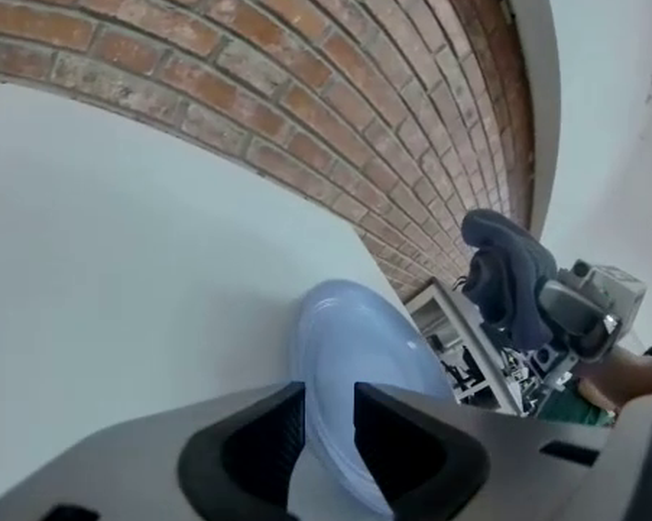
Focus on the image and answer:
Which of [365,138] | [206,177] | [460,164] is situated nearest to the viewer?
[206,177]

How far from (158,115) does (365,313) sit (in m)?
0.447

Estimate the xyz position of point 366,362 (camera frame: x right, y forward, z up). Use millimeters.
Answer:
(47, 232, -117)

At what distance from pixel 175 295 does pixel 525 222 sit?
1745 mm

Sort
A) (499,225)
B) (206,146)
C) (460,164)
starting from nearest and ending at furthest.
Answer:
(499,225)
(206,146)
(460,164)

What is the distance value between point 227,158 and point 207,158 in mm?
50

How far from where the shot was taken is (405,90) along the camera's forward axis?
0.392 m

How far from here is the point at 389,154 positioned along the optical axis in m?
0.499

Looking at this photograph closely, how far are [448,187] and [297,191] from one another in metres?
0.510

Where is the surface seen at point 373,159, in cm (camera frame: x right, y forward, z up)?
(11.3, 49.8, 24.1)

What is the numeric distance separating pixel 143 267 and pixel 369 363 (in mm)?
243

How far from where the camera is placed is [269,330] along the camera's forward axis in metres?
0.197

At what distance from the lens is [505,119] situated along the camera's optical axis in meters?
0.514

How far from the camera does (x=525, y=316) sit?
138 millimetres

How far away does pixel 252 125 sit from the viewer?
13.90 inches

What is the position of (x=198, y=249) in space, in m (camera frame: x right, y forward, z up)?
(-0.125, 0.199, 0.012)

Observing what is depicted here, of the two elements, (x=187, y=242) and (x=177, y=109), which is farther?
(x=177, y=109)

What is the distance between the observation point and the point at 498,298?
15.4 cm

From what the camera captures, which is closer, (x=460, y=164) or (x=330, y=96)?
(x=330, y=96)

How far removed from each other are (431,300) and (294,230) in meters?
1.068

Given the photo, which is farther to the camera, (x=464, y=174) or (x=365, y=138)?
(x=464, y=174)

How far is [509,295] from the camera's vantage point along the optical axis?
0.147 meters

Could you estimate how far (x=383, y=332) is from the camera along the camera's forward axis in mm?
277
